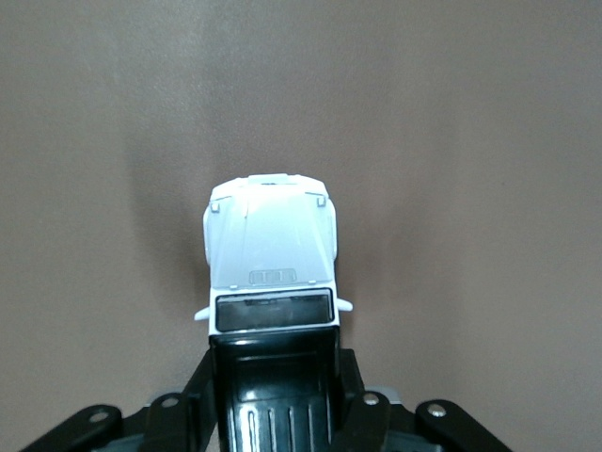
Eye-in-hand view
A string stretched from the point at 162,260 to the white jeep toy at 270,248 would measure 5.9cm.
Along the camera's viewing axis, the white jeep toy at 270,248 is 13.4cm out.
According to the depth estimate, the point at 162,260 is 16.3cm from the camera.
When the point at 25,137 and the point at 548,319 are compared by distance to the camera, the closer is the point at 25,137.
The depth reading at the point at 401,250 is 17.2cm.
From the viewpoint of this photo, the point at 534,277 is 18.0cm away.
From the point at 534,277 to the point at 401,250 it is 7.1cm.
